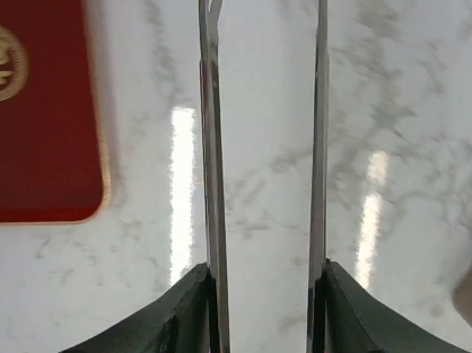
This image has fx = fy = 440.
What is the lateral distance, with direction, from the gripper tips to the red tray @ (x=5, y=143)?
20.4 cm to the left
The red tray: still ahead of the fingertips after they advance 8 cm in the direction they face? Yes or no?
yes
